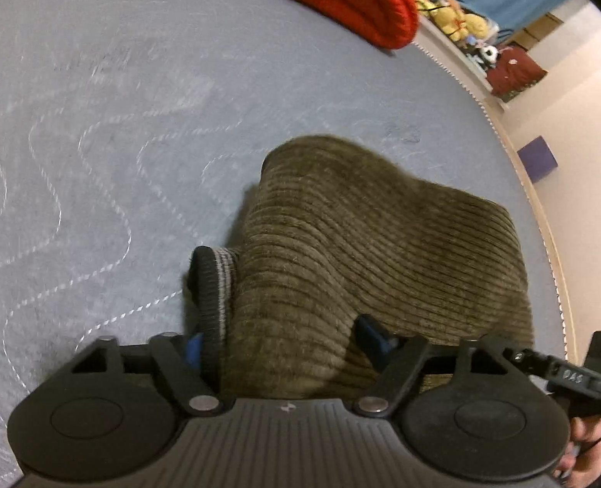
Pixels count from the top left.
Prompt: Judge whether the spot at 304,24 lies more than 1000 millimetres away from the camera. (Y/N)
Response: N

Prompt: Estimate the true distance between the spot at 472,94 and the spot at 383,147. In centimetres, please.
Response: 133.6

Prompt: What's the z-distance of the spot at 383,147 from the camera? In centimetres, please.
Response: 38.5

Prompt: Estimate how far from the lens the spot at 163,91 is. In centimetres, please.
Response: 22.4

